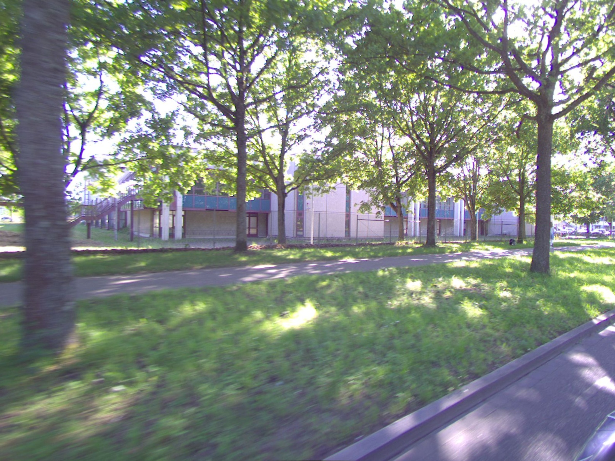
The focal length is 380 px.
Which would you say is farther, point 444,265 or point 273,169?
point 273,169

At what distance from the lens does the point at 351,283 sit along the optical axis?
8.19 metres

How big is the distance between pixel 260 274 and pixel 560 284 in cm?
712

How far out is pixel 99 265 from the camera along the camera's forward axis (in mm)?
9449

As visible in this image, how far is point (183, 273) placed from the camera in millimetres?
9041

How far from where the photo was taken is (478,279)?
9589 millimetres

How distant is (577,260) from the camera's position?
1544cm

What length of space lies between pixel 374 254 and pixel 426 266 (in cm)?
343

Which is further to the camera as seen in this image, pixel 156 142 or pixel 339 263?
pixel 156 142

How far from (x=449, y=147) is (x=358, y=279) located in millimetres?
17559

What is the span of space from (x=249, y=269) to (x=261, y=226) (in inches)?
1240

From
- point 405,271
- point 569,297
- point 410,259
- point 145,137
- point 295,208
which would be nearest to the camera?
point 569,297

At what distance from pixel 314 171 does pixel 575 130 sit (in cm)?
1237

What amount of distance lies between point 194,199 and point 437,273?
93.2 feet

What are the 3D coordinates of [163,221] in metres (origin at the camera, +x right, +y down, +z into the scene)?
(-12.22, -0.71, 32.69)

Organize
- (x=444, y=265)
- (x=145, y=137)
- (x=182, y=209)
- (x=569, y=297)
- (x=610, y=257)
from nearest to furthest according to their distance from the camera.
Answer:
(x=569, y=297)
(x=444, y=265)
(x=145, y=137)
(x=610, y=257)
(x=182, y=209)

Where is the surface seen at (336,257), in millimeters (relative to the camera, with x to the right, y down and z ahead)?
(996, 913, 13266)

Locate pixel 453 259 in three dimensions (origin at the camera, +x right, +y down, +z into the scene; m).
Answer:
(5.28, 1.00, 13.75)

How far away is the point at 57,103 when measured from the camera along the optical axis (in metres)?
3.39

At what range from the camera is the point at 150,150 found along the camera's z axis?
17.0 metres

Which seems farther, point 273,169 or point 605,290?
point 273,169

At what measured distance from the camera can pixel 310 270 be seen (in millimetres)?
10107

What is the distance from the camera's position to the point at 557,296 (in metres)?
7.51
